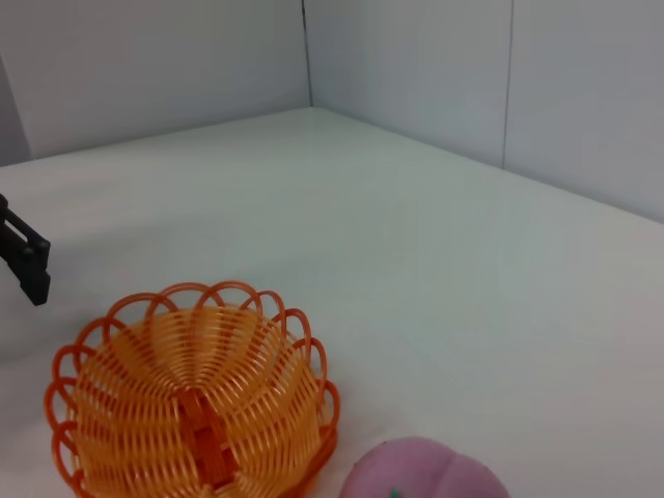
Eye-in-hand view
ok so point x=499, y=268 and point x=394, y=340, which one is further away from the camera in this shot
point x=499, y=268
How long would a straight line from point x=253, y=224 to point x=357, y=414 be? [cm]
27.0cm
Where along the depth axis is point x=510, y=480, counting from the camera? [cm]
28.0cm
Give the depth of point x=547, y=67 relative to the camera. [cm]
57.5cm
